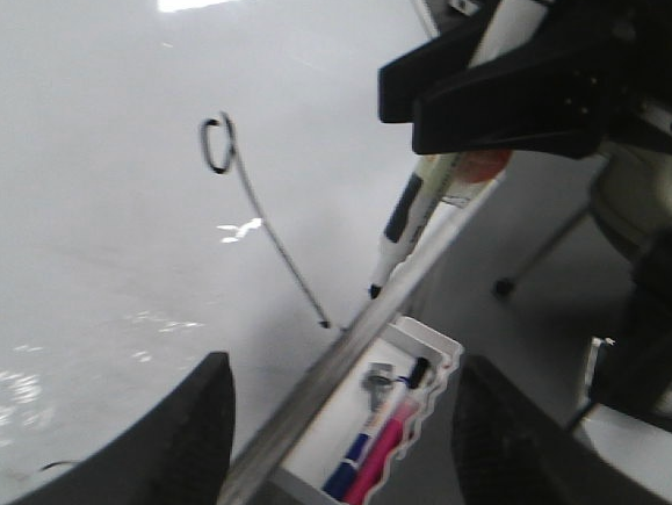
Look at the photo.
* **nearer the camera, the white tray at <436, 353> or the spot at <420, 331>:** the white tray at <436, 353>
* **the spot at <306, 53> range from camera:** 16.2 inches
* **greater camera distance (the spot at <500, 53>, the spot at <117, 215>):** the spot at <117, 215>
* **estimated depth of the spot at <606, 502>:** 2.7 inches
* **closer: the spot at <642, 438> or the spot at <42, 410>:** the spot at <42, 410>
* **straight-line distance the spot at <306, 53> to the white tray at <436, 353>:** 12.7 inches
